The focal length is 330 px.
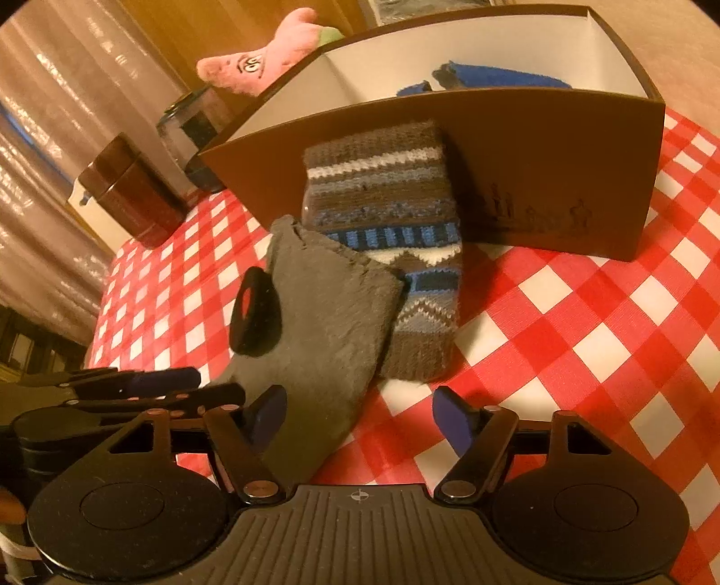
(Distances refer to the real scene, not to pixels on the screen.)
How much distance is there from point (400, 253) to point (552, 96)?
12.1cm

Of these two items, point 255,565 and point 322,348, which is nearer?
point 255,565

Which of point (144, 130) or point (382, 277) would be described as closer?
point (382, 277)

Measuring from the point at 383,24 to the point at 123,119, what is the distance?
47.33 inches

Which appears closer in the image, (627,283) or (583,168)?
(583,168)

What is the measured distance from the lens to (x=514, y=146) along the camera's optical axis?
0.144 meters

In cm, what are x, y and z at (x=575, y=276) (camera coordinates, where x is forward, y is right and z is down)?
(18.2, 13.7, -2.2)

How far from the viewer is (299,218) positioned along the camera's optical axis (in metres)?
0.295

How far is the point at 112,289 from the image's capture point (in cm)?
49.6

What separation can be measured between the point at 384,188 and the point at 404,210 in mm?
17

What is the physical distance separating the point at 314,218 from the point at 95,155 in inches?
57.50

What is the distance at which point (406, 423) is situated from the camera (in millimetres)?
186

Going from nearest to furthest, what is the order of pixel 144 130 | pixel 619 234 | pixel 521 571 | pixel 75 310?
pixel 521 571, pixel 619 234, pixel 144 130, pixel 75 310

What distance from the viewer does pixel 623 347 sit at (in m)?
0.148

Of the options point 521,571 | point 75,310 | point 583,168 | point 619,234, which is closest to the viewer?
point 521,571

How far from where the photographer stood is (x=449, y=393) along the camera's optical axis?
0.408 ft

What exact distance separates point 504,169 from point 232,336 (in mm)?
233

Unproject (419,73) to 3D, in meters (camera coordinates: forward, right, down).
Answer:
(0.334, 0.073, -0.292)

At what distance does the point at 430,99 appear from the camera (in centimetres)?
14.1

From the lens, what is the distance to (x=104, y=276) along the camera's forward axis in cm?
137.9

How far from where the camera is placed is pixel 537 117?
0.123 metres

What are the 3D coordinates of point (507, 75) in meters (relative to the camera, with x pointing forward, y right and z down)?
(0.238, 0.139, -0.222)

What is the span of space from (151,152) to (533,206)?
1.480 metres
